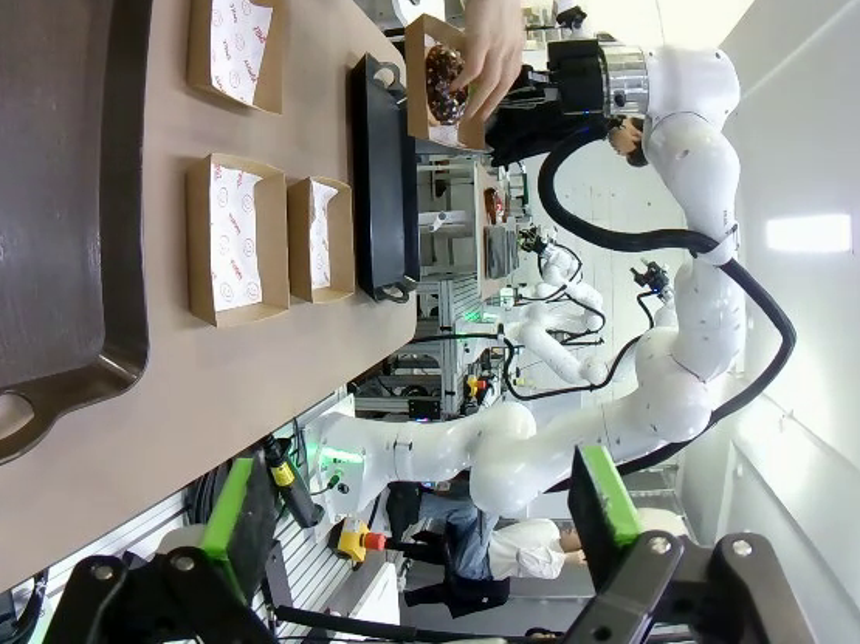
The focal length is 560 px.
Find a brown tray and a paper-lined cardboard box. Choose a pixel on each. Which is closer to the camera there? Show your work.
Brown tray: pixel (34, 5), depth ≈ 26.3 cm
Paper-lined cardboard box: pixel (262, 245), depth ≈ 55.9 cm
Depths: 26.3 < 55.9
Closer: brown tray
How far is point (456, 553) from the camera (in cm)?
294.6
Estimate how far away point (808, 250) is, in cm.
256.0
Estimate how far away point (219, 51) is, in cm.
48.0
